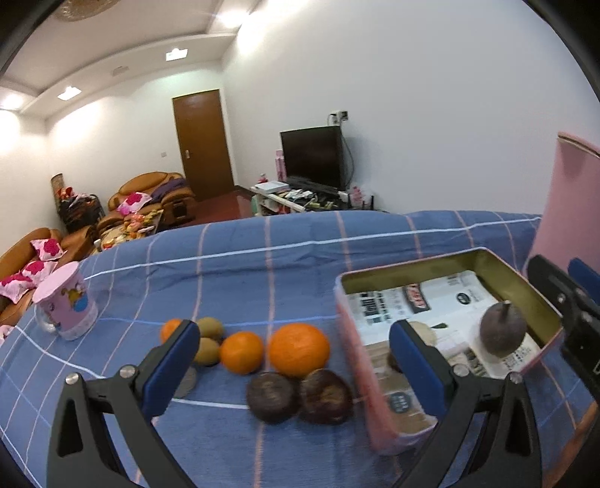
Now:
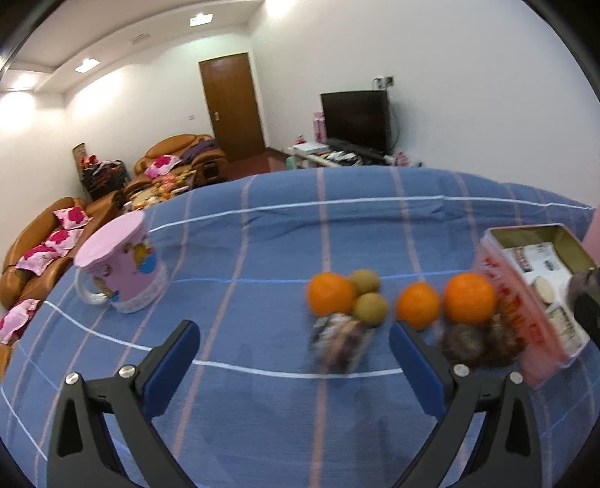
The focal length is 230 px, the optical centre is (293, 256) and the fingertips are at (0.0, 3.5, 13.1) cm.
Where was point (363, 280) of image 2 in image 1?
[203, 326]
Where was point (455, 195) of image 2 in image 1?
[329, 238]
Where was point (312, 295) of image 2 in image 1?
[162, 335]
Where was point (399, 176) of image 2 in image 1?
[270, 227]
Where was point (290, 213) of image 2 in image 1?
[176, 267]
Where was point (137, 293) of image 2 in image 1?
[73, 326]
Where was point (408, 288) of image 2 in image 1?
[234, 336]
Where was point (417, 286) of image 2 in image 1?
[242, 335]
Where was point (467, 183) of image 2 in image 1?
[348, 222]
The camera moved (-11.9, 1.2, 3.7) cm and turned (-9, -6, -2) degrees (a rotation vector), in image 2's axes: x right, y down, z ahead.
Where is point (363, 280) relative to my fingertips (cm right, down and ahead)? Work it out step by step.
In image 1: (203, 326)
Lens distortion: too large to triangulate
Depth ~ 17.5 cm
Right of the camera ~ 5.5 cm
Down from the camera ~ 1.8 cm
Offset = (right, down, depth) - fingertips = (5.5, 1.8, 17.5) - (0.0, 3.5, 13.1) = (5.5, -1.7, 4.4) cm
Would closing now pinch that exact spot? no
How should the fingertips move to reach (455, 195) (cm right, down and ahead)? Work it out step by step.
In image 1: (329, 238)
Lens distortion: too large to triangulate
Depth ~ 21.4 cm
Right of the camera ~ 19.1 cm
Down from the camera ~ -7.3 cm
Offset = (right, down, depth) - fingertips = (19.1, -7.3, 21.4) - (0.0, 3.5, 13.1) = (19.1, -10.8, 8.3) cm
Would closing now pinch that exact spot? no
